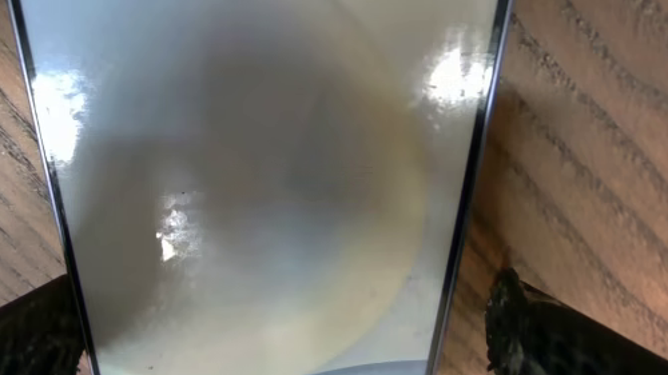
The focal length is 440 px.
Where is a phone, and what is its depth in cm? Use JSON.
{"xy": [259, 39], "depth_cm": 7.3}
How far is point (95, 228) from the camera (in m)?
0.086
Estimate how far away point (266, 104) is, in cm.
7.7
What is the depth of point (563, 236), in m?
0.091
